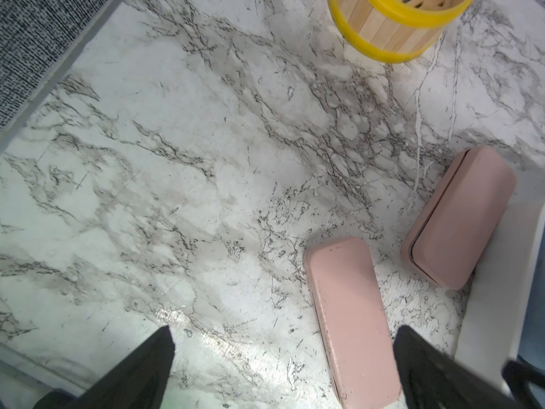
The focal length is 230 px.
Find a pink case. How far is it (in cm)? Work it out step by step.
Pixel: (448, 237)
Opposite edges: (426, 276), (497, 153)
Span in the image = sqrt((497 - 426)**2 + (276 - 153)**2) = 142 px
True span ~ 16.5 cm
Distance from the camera = focal length * true span / span in the image = 230 * 16.5 / 142 = 26.7 cm
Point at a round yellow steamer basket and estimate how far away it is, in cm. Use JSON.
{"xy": [391, 30], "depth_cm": 24.9}
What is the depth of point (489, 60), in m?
0.319
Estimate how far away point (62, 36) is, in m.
0.245
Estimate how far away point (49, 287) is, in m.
0.221
